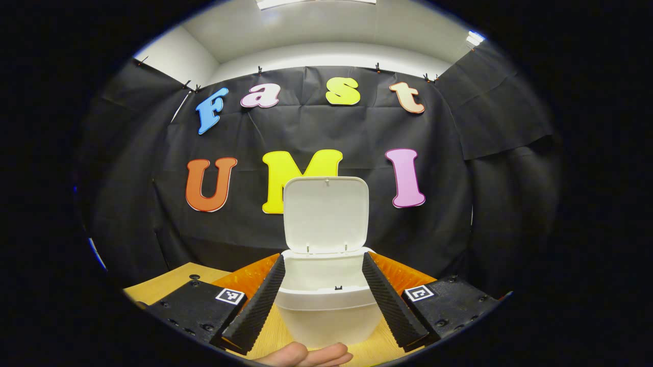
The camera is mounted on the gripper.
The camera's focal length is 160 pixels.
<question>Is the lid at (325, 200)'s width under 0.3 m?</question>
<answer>Yes</answer>
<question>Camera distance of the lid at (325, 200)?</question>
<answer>It's about 30.7 cm away.</answer>
